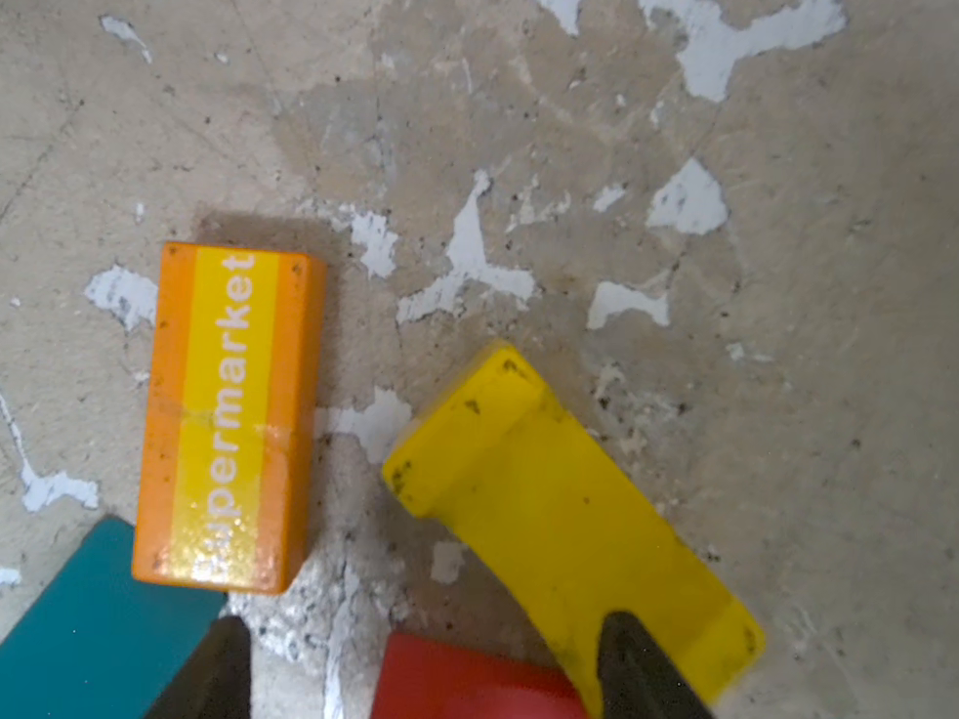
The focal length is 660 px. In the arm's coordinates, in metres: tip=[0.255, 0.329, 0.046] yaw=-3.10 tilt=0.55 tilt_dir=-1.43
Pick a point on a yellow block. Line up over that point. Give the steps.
Yellow block: pixel (496, 468)
Going straight down, the gripper lands at: (424, 567)
Offset right in the picture ~ 0.014 m
Offset up in the picture ~ 0.021 m
Picture right, in the arm's axes = (cos(yaw), sin(yaw)) = (cos(-3.10), sin(-3.10)) = (-0.999, -0.042)
Picture up, in the arm's axes = (-sin(yaw), cos(yaw)) = (0.042, -0.999)
Move = offset right * picture right + offset up * picture up = 0.014 * (-0.999, -0.042) + 0.021 * (0.042, -0.999) = (-0.013, -0.022) m
New position = tip + move = (0.255, 0.329) + (-0.013, -0.022) = (0.242, 0.307) m
Distance to move = sqrt((-0.013)**2 + (-0.022)**2) = 0.026 m
Lined up before the move (within 0.02 m)? 0.026 >= 0.02, so no
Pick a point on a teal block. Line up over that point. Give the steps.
Teal block: pixel (100, 643)
Going straight down, the gripper lands at: (424, 567)
Offset right in the picture ~ -0.059 m
Offset up in the picture ~ -0.011 m
Picture right, in the arm's axes = (cos(yaw), sin(yaw)) = (cos(-3.10), sin(-3.10)) = (-0.999, -0.042)
Picture up, in the arm's axes = (-sin(yaw), cos(yaw)) = (0.042, -0.999)
Move = offset right * picture right + offset up * picture up = -0.059 * (-0.999, -0.042) + (-0.011) * (0.042, -0.999) = (0.058, 0.013) m
New position = tip + move = (0.255, 0.329) + (0.058, 0.013) = (0.313, 0.342) m
Distance to move = sqrt(0.058**2 + 0.013**2) = 0.059 m
Lined up before the move (within 0.02 m)? 0.059 >= 0.02, so no
